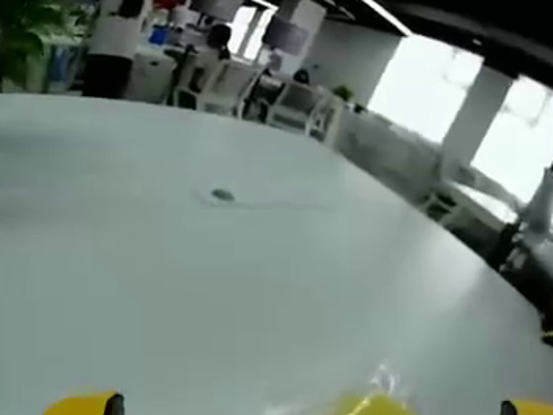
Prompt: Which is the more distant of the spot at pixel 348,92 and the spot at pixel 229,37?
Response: The spot at pixel 348,92, it's more distant.

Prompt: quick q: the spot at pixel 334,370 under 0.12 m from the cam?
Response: no

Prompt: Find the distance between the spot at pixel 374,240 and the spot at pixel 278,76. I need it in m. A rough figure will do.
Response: 3.4 m or so.

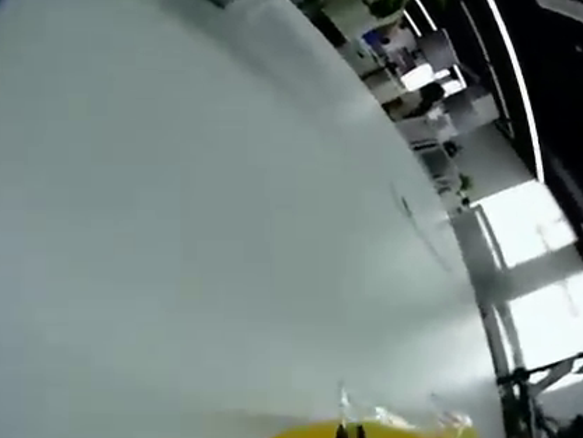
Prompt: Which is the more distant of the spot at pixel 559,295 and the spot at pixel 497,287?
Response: The spot at pixel 559,295, it's more distant.

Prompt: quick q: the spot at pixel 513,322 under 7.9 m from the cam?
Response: yes

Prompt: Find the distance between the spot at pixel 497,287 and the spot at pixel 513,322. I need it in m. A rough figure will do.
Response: 3.7 m or so.

